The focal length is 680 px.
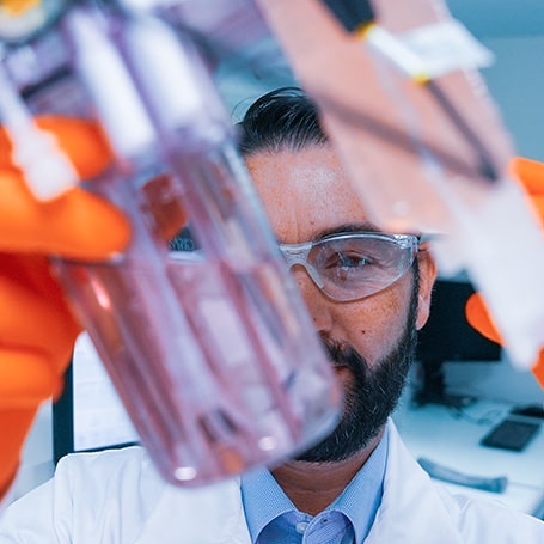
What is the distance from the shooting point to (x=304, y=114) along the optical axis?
900mm

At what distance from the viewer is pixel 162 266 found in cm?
35

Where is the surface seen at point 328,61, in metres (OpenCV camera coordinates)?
(0.03, -0.10, 0.31)

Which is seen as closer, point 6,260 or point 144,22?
point 144,22

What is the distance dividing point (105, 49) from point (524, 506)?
201 centimetres

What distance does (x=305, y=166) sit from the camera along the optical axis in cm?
83

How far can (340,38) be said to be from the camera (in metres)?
0.31

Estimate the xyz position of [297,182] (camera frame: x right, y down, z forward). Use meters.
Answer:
(0.03, -0.11, 0.82)

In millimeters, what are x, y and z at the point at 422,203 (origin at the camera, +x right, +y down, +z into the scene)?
(71, -32, 320)

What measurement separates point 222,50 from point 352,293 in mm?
499

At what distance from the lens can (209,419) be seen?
35cm

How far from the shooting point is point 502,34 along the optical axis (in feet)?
10.5

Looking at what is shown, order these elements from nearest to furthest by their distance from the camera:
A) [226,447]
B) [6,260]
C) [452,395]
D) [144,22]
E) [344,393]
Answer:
[144,22] < [226,447] < [6,260] < [344,393] < [452,395]

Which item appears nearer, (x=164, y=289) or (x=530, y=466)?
(x=164, y=289)

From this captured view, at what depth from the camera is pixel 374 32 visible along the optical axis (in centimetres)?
31

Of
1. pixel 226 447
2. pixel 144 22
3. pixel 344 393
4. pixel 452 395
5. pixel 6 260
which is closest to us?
pixel 144 22

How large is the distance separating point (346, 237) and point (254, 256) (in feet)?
1.52

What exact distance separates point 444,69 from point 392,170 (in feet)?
0.16

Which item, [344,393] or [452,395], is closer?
[344,393]

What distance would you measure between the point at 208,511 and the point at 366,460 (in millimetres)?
222

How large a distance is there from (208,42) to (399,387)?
2.11 feet

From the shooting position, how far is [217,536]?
854mm

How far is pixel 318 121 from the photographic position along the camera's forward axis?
0.88 m
